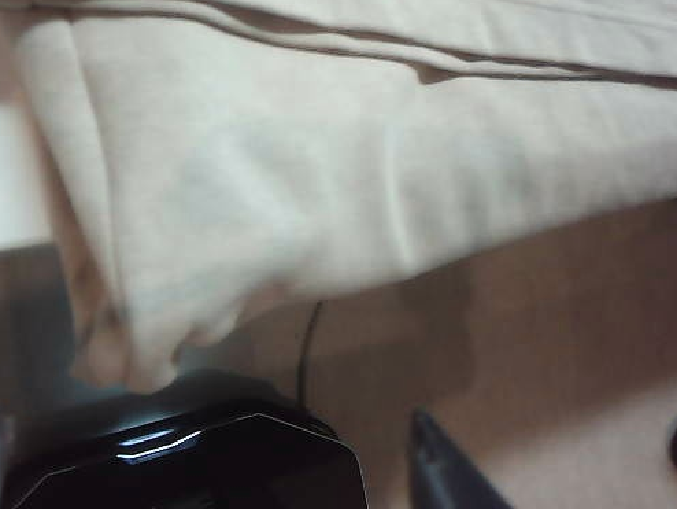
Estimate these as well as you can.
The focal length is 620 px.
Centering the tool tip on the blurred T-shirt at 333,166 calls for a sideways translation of 3 centimeters to the right.
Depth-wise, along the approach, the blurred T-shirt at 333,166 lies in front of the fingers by 8 centimeters.
